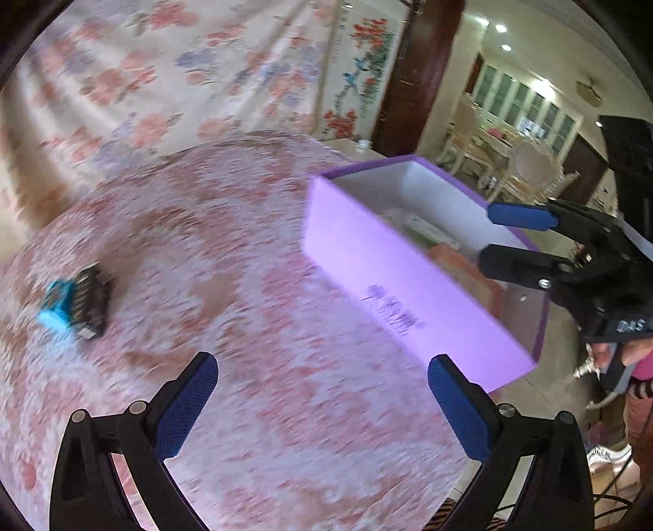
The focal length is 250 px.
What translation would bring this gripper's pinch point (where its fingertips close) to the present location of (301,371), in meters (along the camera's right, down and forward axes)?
(-0.021, 0.053, 0.107)

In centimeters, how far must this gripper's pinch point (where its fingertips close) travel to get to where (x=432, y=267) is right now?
12.1

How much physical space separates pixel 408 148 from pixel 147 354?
8.561ft

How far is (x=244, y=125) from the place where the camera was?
759 millimetres

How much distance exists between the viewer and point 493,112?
10.019 ft

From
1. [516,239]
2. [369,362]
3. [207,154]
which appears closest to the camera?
[369,362]

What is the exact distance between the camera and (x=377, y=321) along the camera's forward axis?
282mm

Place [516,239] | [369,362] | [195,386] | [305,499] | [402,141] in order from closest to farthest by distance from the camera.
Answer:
[195,386] < [305,499] < [369,362] < [516,239] < [402,141]

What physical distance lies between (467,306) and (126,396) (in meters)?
0.334

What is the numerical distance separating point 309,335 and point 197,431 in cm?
15.4

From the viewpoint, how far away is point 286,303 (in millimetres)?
284

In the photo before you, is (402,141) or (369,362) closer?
(369,362)

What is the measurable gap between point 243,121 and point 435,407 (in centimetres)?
97.2

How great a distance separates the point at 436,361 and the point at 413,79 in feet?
7.535

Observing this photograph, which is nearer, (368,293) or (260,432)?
(260,432)

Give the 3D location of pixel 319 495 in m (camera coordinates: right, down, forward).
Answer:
(-0.003, 0.188, 0.164)

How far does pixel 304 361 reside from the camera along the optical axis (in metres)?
0.246

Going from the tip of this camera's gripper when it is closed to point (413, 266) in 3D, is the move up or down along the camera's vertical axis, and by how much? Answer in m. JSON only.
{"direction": "up", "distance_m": 0.048}

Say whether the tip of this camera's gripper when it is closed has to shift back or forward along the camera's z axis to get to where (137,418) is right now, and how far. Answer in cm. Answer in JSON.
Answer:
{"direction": "back", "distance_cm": 7.6}

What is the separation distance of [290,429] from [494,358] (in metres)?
0.196

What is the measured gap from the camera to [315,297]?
0.296 m

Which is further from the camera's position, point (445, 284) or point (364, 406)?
point (364, 406)

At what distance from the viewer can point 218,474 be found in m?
0.160

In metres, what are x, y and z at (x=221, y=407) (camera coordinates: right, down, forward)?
(-0.094, 0.116, 0.200)

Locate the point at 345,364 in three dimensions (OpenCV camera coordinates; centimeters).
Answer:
(2.3, 8.4, 25.0)

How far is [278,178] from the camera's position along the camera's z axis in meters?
0.447

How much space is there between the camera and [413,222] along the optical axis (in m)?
0.392
